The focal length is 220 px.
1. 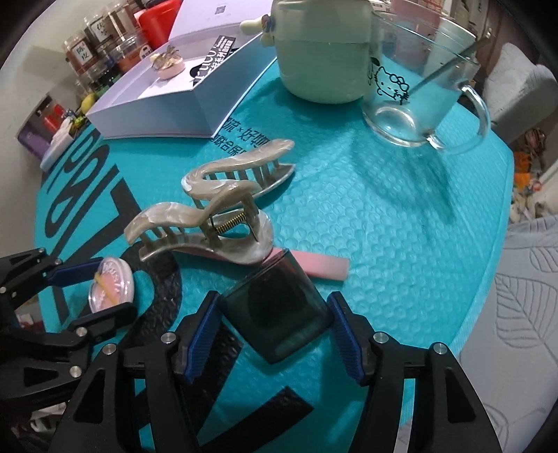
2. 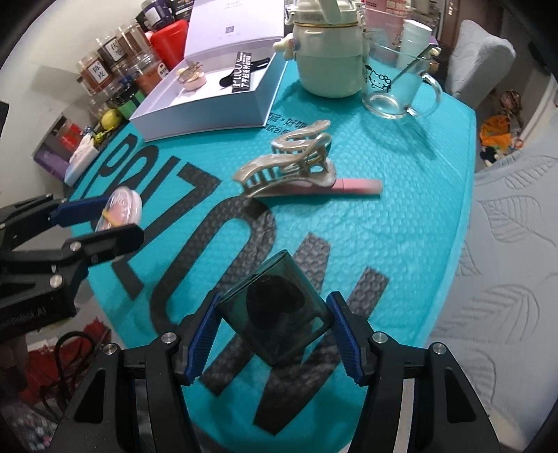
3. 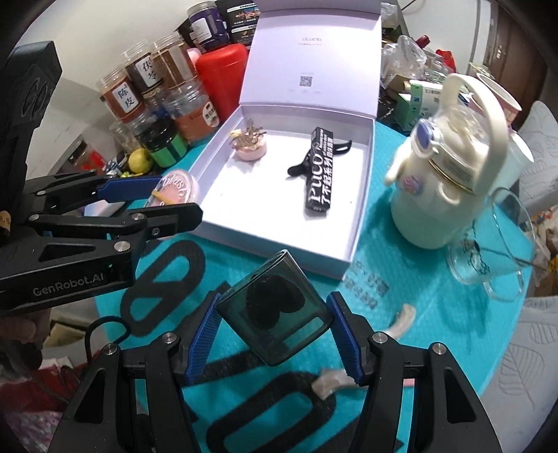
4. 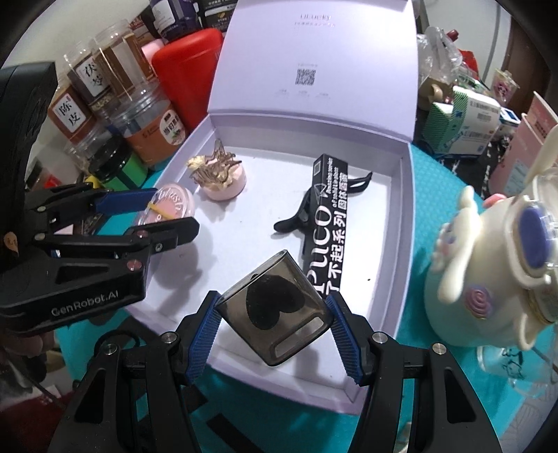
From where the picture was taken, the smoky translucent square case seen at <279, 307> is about eleven centimetres away.
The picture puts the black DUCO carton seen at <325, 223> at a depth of sixteen centimetres.
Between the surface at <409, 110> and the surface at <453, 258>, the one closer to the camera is the surface at <453, 258>.
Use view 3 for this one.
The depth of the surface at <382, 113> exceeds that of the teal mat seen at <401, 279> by thirteen centimetres.
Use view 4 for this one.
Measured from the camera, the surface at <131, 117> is nineteen centimetres away.
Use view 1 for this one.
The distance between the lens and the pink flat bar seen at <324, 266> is twelve centimetres.
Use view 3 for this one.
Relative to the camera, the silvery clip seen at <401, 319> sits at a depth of seventeen centimetres.
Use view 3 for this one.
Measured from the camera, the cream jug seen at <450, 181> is thirteen centimetres away.
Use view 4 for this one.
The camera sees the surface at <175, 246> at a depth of twelve centimetres.
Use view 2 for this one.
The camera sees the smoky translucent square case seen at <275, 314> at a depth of eleven centimetres.
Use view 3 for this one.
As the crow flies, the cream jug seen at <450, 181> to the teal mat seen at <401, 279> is thirteen centimetres.
